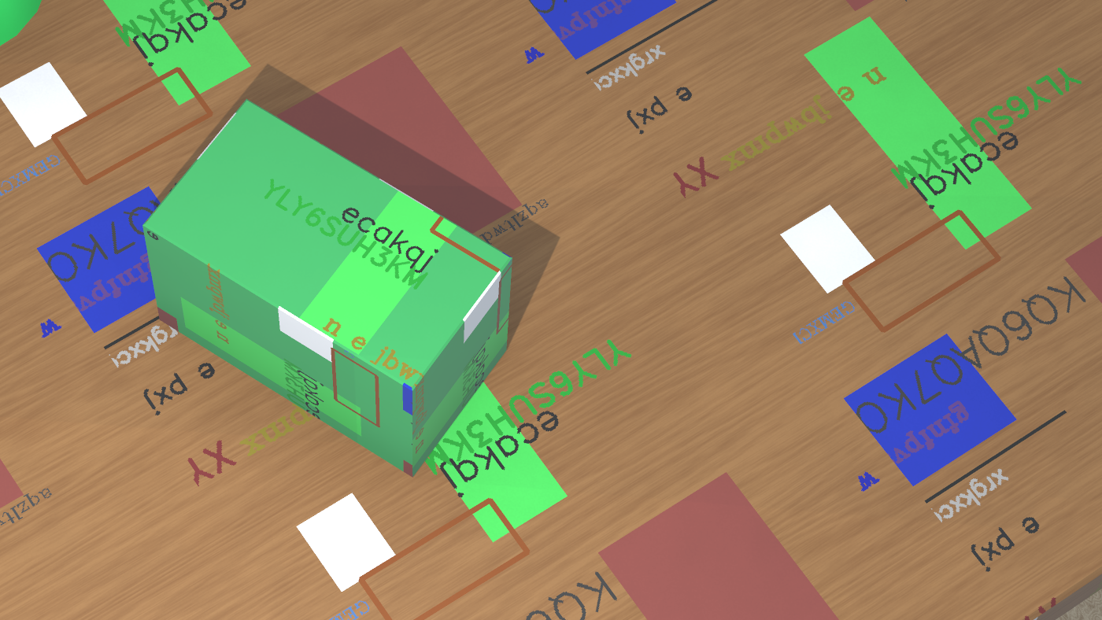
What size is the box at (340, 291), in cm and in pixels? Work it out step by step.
Physical size ≈ 14.1 cm
Edge pixels: (173, 187), (483, 380)
Size in the image = √((483 − 173)² + (380 − 187)²) = 365 px
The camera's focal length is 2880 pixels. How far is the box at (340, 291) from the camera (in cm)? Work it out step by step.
Distance = focal length × physical size ÷ size in the image = 2880 × 14.1 ÷ 365 = 111.3 cm
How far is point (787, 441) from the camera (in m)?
1.105
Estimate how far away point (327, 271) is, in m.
1.041
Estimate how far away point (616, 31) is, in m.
1.185
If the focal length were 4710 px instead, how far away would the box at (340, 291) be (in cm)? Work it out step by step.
Distance = focal length × physical size ÷ size in the image = 4710 × 14.1 ÷ 365 = 181.9 cm
